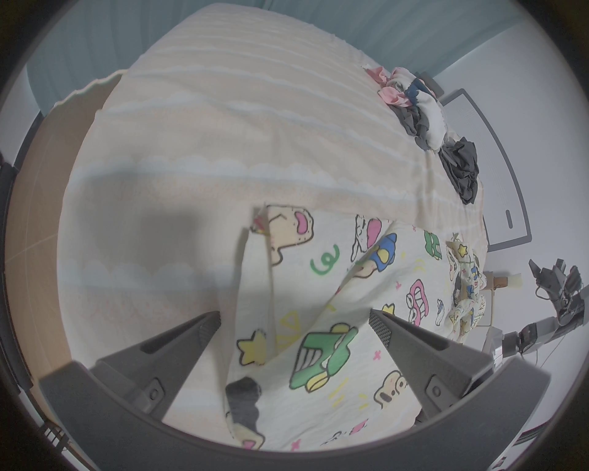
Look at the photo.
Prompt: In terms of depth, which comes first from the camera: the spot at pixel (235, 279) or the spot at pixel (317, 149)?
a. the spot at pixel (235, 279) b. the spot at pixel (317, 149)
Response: a. the spot at pixel (235, 279)

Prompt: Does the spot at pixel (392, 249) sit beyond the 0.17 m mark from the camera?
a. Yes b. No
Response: b. No

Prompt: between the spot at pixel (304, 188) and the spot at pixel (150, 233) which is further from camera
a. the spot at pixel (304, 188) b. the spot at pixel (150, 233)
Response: a. the spot at pixel (304, 188)

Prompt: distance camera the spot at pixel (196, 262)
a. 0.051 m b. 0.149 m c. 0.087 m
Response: c. 0.087 m

